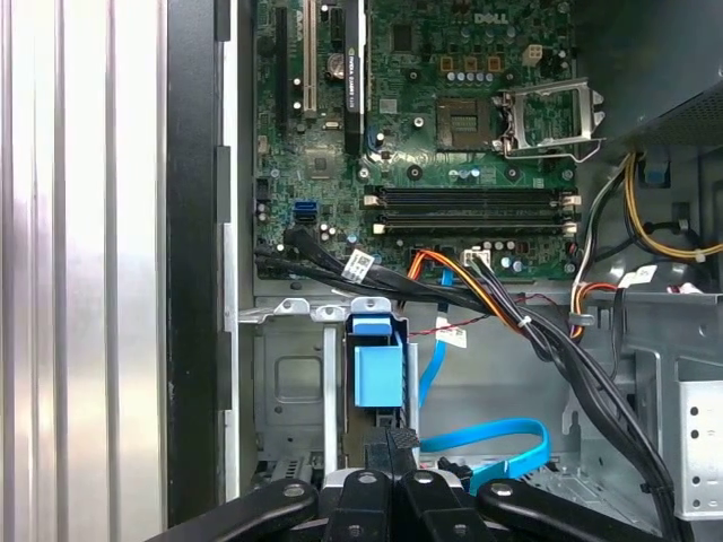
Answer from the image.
Q1. What's nearer the camera in this picture, point (191, 239) or point (577, 25)? Reply in plain English.
A1. Comparing point (191, 239) and point (577, 25), the smaller distance from the camera belongs to point (191, 239).

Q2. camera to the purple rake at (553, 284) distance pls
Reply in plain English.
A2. I can't tell, because I don't see any purple rake.

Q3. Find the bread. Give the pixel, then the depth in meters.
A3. This photo doesn't show any bread.

